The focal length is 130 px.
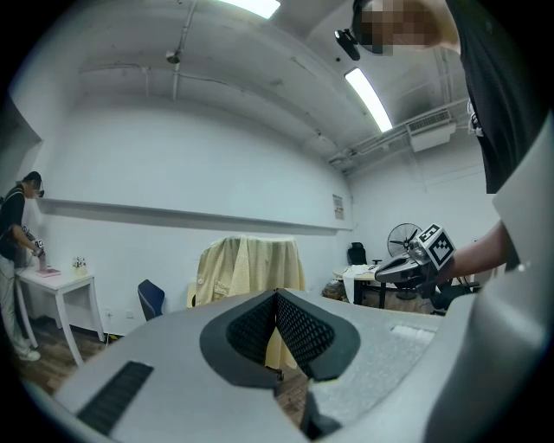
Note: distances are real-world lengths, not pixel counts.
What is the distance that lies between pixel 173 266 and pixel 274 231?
4.396ft

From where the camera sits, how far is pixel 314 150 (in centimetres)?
254.6

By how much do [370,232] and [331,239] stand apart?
3.608 feet

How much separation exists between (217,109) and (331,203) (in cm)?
268.0

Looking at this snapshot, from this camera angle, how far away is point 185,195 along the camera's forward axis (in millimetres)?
1211

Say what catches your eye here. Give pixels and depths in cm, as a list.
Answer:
- yellow shirt [248,269]: 38.5 cm

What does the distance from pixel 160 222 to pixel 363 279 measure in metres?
2.31

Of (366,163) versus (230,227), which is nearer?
(230,227)

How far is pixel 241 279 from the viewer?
36.4 cm

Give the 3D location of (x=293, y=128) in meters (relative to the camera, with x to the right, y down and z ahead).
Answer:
(0.298, -1.673, 2.032)

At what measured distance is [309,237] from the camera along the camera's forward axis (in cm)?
224.3

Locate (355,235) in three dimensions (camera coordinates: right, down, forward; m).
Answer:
(1.977, 0.346, 3.017)

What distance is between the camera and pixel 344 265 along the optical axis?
2.75 m

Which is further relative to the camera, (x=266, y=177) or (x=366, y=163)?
(x=366, y=163)

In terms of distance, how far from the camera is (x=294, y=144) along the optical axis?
2274mm

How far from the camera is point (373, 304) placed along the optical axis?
1.80m

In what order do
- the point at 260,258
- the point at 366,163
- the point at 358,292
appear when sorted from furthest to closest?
the point at 366,163 → the point at 358,292 → the point at 260,258

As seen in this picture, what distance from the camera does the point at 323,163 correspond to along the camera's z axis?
2705 mm
